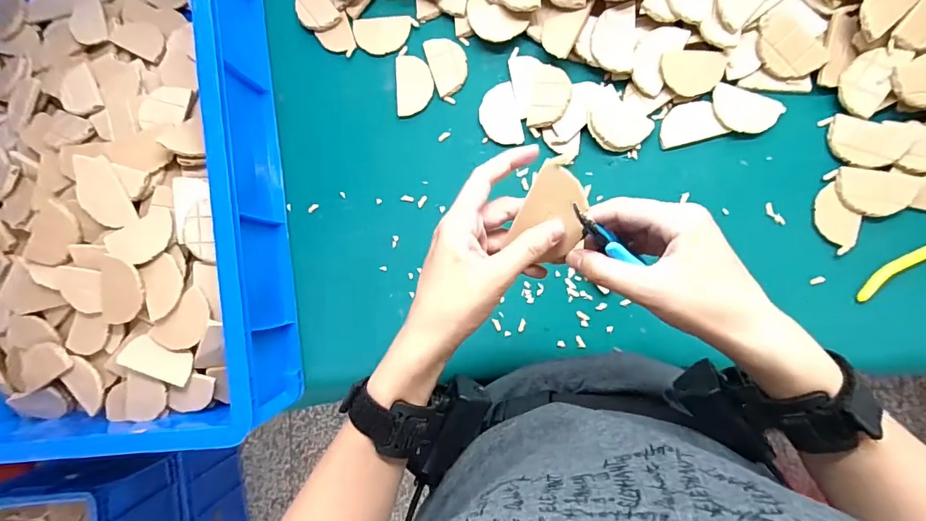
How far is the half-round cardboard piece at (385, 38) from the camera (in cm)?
52.5
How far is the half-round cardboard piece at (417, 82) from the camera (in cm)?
51.5
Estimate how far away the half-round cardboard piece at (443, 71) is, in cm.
51.3
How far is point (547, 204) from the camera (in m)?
0.281
